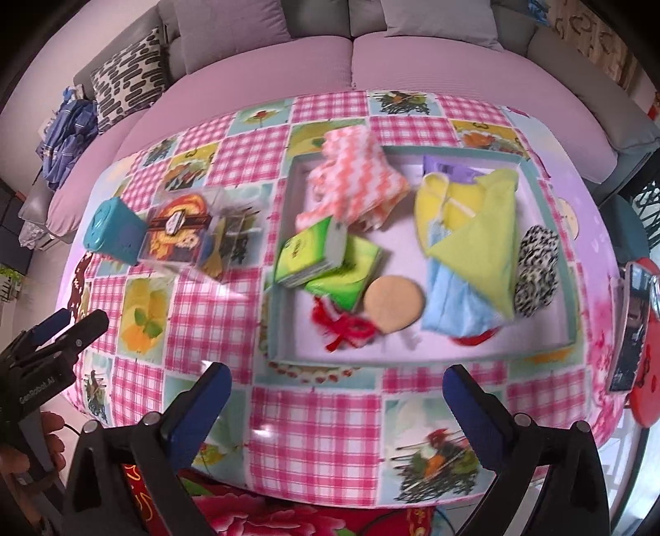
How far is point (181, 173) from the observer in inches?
13.50

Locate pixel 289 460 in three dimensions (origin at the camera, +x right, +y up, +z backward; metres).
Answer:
(-0.042, -0.157, -0.195)

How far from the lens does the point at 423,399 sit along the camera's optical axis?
0.657 feet

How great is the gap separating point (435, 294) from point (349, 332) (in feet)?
0.246

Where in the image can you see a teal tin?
(111, 235)

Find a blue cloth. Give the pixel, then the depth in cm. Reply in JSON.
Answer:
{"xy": [453, 300], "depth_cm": 18.1}

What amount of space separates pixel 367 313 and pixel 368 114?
1.017 feet

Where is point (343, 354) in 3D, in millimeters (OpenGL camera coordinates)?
(8, -57, -222)

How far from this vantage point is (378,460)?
185 millimetres

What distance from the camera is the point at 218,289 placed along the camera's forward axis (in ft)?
0.877

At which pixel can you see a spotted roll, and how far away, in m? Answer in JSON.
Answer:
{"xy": [536, 271], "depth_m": 0.161}

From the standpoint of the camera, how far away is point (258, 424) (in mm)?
211

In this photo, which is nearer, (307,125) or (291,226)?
(291,226)

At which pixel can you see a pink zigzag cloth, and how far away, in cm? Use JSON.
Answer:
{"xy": [354, 181], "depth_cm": 19.9}

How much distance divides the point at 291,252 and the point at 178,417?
17.3 centimetres

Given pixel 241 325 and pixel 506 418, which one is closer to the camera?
pixel 506 418

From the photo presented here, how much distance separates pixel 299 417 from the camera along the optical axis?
0.210 meters

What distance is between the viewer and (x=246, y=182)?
30.8 cm

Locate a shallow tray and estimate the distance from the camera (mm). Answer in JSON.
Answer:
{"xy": [280, 297], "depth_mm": 233}

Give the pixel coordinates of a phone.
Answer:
(635, 325)

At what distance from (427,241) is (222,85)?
0.689 metres

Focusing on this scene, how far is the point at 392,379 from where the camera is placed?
8.30 inches

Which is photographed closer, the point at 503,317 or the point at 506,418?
the point at 506,418
